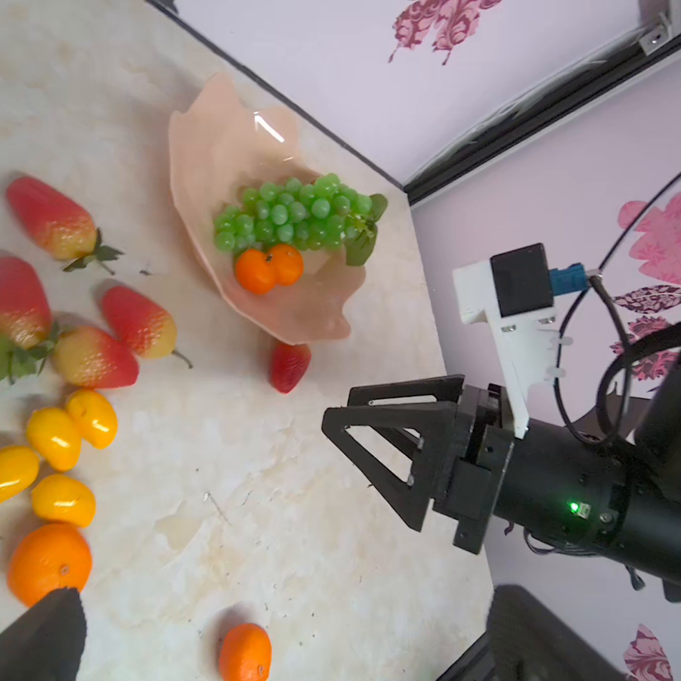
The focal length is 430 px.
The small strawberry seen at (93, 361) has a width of 0.05 metres.
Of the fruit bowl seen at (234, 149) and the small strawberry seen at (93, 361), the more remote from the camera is the fruit bowl.
